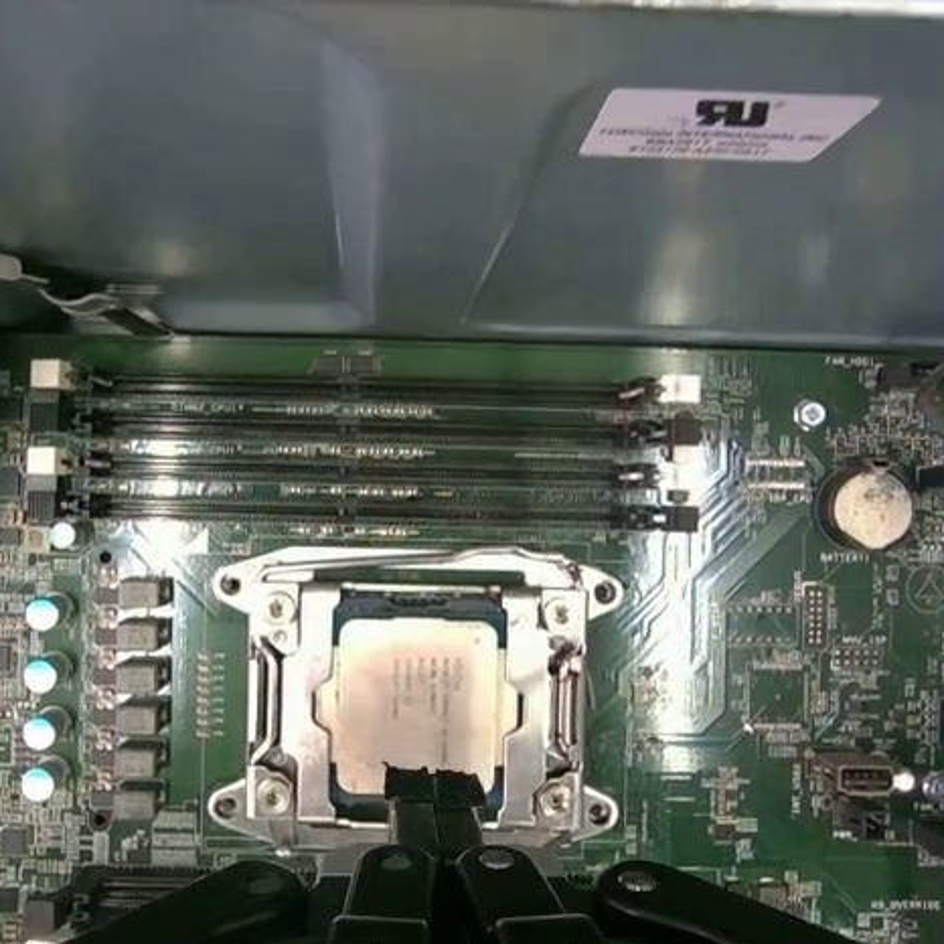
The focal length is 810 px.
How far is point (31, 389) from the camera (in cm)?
19.1
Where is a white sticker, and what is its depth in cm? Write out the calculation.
Location: (643, 122)
Edge pixels: (597, 122), (850, 129)
Apparent size = √((850 - 597)² + (129 - 122)²) = 253 px
Real size ≈ 3.0 cm
Depth = focal length · real size / apparent size = 810 · 3.0 / 253 = 9.6 cm
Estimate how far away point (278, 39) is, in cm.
8.4
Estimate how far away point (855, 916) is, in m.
0.205
